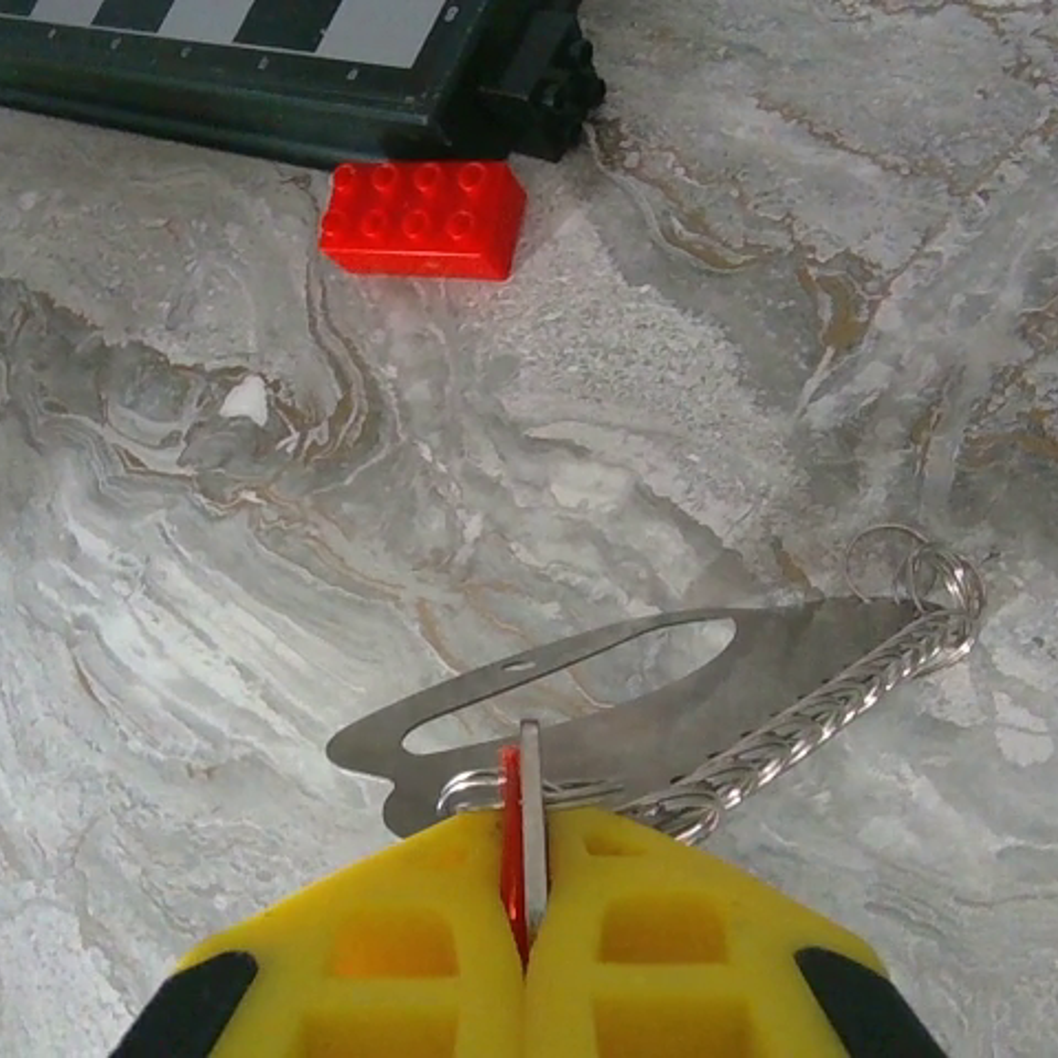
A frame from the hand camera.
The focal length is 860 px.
> Lowering the maximum range of a depth filter until one of the key near column 512, row 821 or the red block near column 424, row 221 is dropped, which goes first?
the red block
> Rotate the picture 90 degrees clockwise: which edge, top or bottom, is the flat silvery plate near column 810, row 644 now closer to?
bottom
> If the red block near column 424, row 221 gets picked up only if it is not farther from the camera than the key near column 512, row 821, does the red block near column 424, row 221 get picked up?
no
> With columns numbered from the left edge, is the column shift that would bring the flat silvery plate near column 810, row 644 to the centre positive or negative?
negative
